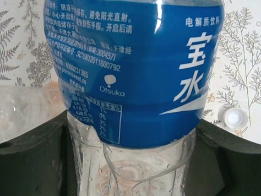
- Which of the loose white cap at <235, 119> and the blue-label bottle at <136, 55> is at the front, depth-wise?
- The blue-label bottle.
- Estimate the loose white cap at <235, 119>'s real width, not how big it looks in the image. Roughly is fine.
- Approximately 3 centimeters.
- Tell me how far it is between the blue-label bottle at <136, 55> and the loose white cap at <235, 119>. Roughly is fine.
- Approximately 30 centimeters.
